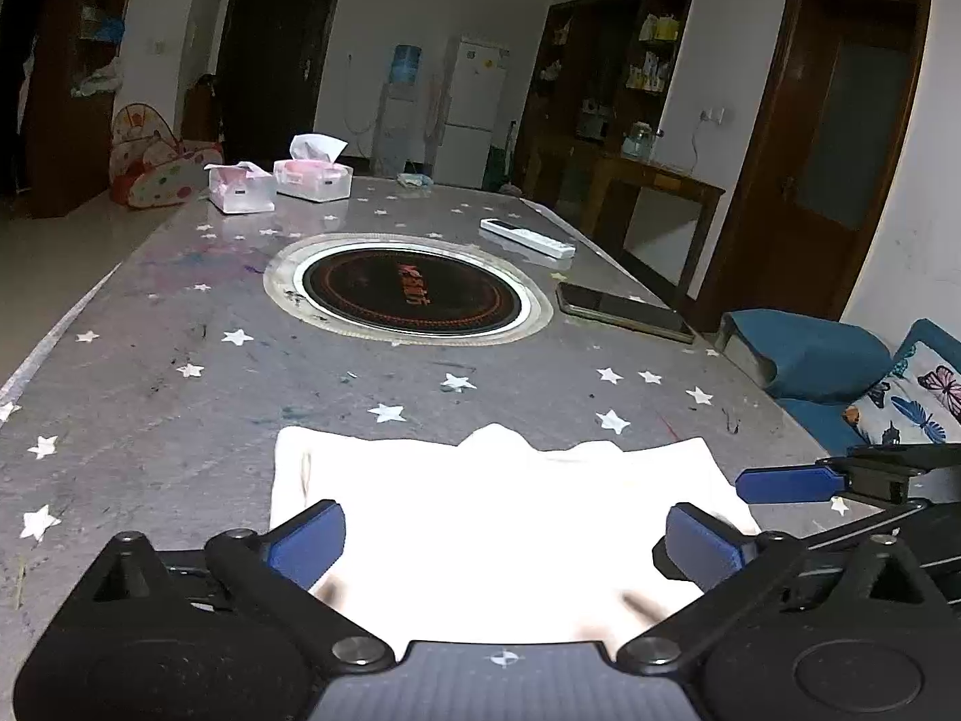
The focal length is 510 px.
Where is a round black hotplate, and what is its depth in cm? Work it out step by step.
Pixel: (399, 289)
Edges: (304, 274), (521, 307)
Size in pixels = √((521 - 304)² + (307 - 274)²) = 219 px
Real size ≈ 23.8 cm
Distance from the camera = focal length × real size / size in pixels = 510 × 23.8 / 219 = 55.4 cm
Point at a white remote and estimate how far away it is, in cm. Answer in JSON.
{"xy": [528, 237], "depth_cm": 74.5}
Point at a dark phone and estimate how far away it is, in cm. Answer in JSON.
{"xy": [577, 302], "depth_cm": 55.7}
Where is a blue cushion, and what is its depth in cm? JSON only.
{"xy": [822, 360], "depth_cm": 118.7}
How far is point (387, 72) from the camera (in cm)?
395.5
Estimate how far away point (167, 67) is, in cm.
262.8
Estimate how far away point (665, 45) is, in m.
2.660
